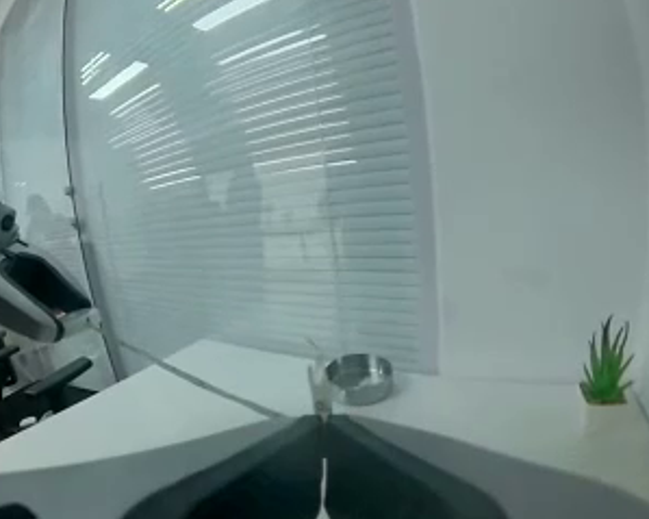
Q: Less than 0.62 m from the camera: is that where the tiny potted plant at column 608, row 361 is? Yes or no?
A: yes
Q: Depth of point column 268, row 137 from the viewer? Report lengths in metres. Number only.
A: 0.559
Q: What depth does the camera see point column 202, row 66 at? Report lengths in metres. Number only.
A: 0.585
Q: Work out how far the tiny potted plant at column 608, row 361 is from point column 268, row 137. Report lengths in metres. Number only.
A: 0.592
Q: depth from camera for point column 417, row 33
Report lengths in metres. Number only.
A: 0.392
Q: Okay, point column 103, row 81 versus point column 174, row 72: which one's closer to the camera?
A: point column 174, row 72
